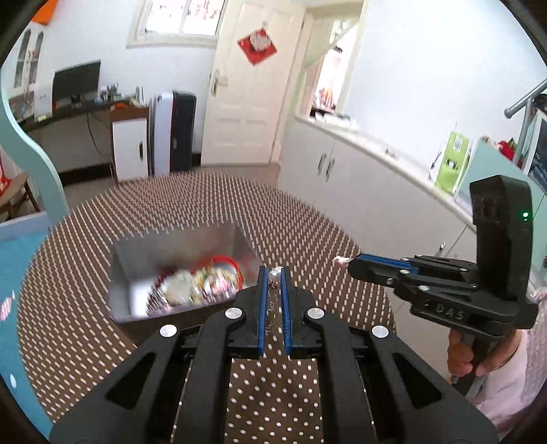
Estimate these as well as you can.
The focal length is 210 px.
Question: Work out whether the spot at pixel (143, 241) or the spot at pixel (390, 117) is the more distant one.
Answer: spot at pixel (390, 117)

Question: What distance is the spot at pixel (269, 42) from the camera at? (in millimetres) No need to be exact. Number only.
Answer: 1540

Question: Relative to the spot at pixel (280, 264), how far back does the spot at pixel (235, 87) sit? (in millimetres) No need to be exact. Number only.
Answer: 1454

